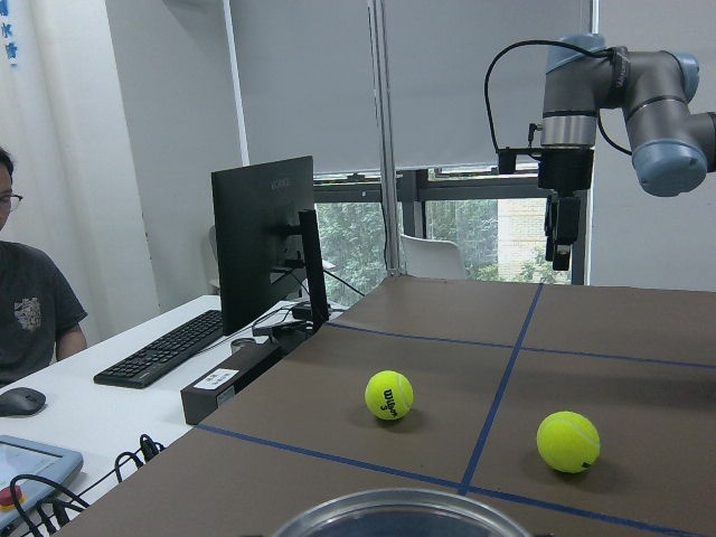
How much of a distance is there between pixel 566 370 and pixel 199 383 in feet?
2.142

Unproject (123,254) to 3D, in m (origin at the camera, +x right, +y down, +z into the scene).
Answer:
(-1.049, -0.072, 2.325)

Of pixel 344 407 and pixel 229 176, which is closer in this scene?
pixel 344 407

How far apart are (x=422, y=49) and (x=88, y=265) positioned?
1853mm

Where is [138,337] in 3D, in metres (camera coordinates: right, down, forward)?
(-0.601, 0.182, 1.420)

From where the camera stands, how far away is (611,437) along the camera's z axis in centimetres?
66.4

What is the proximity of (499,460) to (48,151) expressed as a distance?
2308 millimetres

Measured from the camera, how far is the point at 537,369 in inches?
33.60

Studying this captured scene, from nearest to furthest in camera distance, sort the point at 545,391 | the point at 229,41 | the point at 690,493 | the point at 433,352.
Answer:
the point at 690,493 < the point at 545,391 < the point at 433,352 < the point at 229,41

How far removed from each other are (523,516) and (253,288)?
71.2 cm

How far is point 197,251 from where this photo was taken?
2544 mm

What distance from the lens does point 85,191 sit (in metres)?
2.302

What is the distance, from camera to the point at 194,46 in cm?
248.3

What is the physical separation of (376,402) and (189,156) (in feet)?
6.800

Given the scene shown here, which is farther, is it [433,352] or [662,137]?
[433,352]

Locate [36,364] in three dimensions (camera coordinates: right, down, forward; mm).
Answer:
(-910, 265, 1465)

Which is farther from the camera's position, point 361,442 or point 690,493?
point 361,442

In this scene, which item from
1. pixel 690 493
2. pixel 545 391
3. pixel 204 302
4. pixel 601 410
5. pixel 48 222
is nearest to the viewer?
pixel 690 493

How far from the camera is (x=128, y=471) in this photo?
76.3 centimetres

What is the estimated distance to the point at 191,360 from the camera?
124.3 cm

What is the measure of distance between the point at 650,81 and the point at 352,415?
24.24 inches

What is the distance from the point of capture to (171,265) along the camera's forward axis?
2.391m

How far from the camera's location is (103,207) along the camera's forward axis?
2290mm
